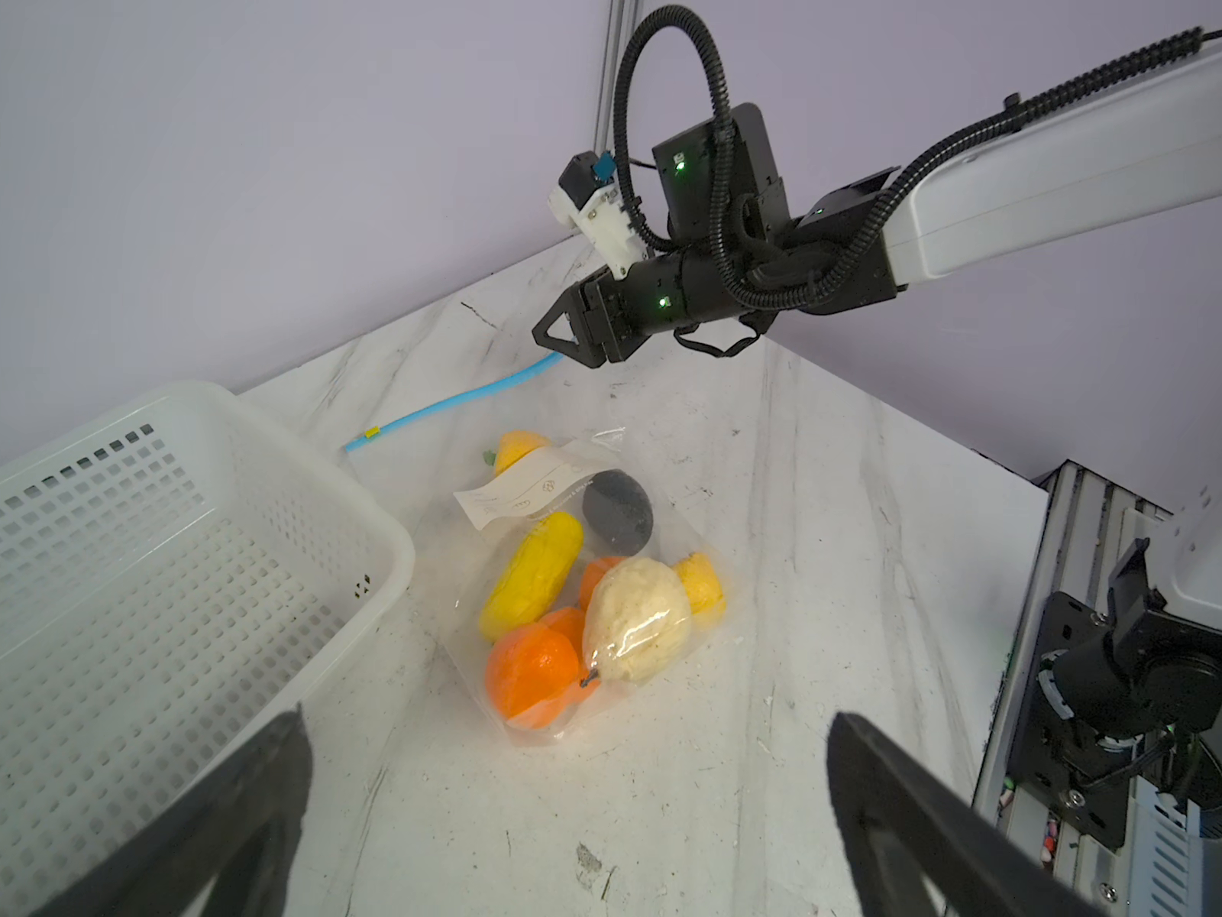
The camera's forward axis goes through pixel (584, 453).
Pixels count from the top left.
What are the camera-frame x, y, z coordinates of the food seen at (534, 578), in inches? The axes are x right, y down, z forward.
-1.2, 3.6, 15.7
